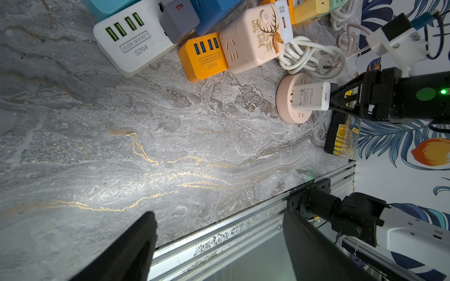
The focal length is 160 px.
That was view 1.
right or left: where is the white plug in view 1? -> Right
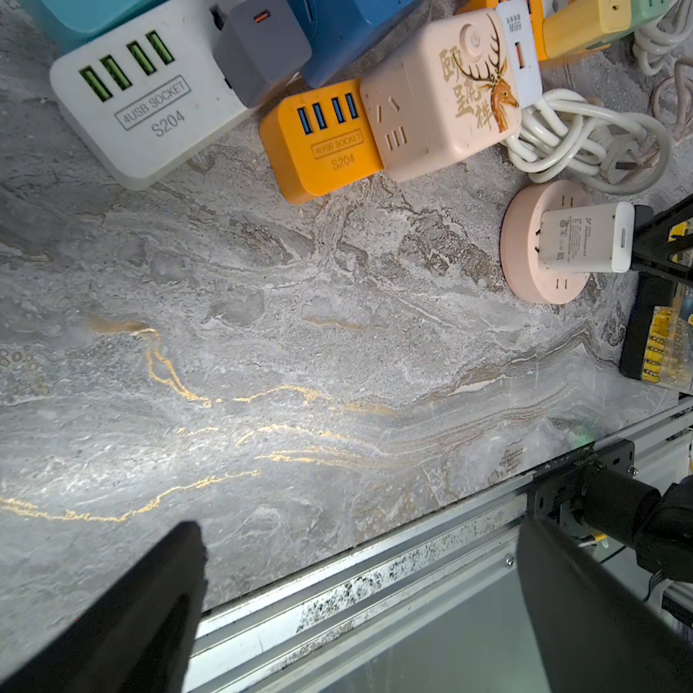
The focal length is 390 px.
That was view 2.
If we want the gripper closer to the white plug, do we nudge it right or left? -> Right
